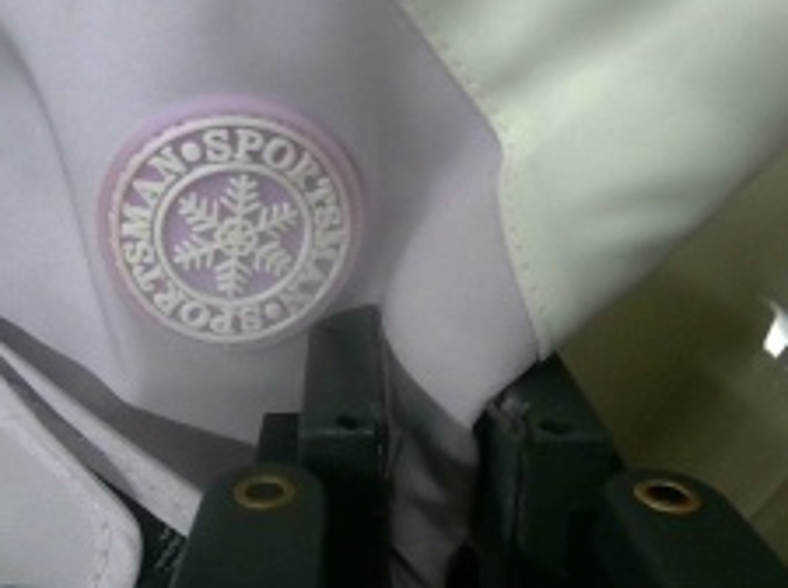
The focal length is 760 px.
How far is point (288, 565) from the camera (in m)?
0.060
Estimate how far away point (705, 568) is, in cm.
6.1
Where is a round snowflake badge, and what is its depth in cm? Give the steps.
Location: (232, 229)
Endpoints: (106, 227), (355, 227)
Size in pixels = 355 − 106 = 249 px
True size ≈ 3.0 cm
Distance from the camera = focal length × true size ÷ size in pixels = 760 × 3.0 ÷ 249 = 9.2 cm
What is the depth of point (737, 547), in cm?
6.3
